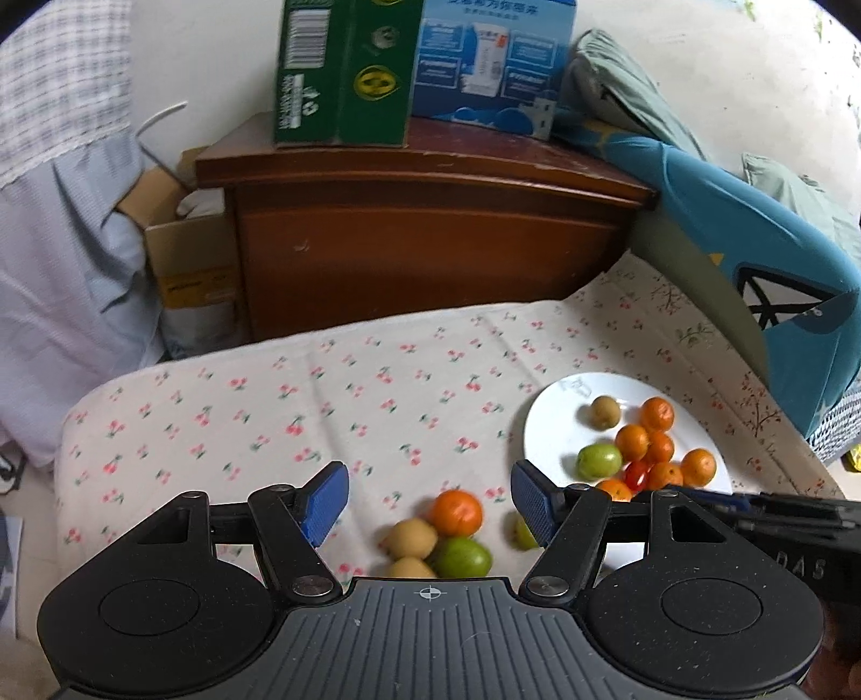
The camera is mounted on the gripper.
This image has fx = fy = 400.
Toward the green fruit at column 458, row 557, the white plate at column 557, row 431 must move in the image in this vertical direction: down.
direction to move the tan round fruit at column 410, row 538 to reach the white plate at column 557, row 431, left or right: right
toward the white plate at column 557, row 431, the camera-relative depth direction for the green fruit at column 458, row 557: farther
Considering only the image's vertical axis, the way the white plate at column 557, row 431 lies from the tan round fruit at column 410, row 538 is up.
